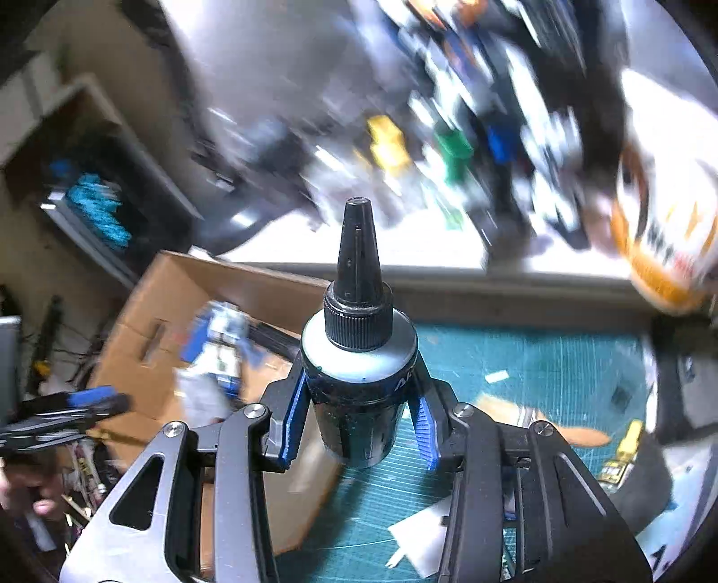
### Which of the black bottle and the spot at pixel (439, 167) is at the greater distance from the camera?
The spot at pixel (439, 167).

### Give a pixel on the green mat, and its distance along the optical axis in m.
(516, 372), 0.269m

### At what distance from the camera does the spot at pixel (165, 413) appear?
0.377m.

### Find any box and give the pixel.
(148, 359)

